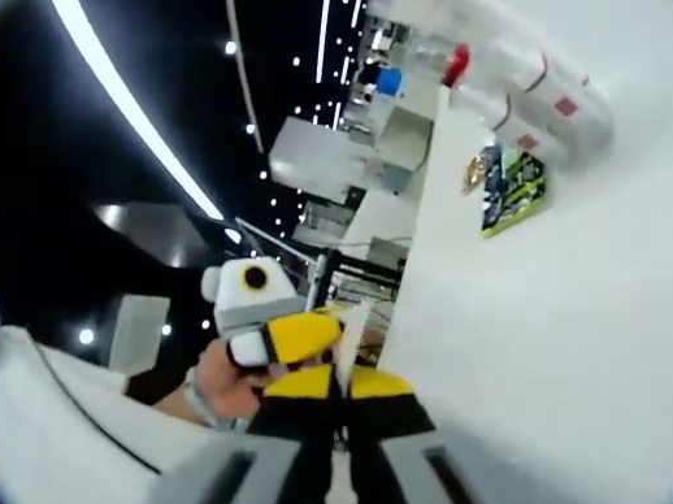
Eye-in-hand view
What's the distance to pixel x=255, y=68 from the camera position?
3062 millimeters

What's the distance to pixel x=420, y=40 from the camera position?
163 millimeters

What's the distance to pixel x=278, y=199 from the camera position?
5137 millimeters

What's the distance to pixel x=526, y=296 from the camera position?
189 millimeters

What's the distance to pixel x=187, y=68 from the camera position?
2008 millimeters

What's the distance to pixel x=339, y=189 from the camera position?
4300 millimeters

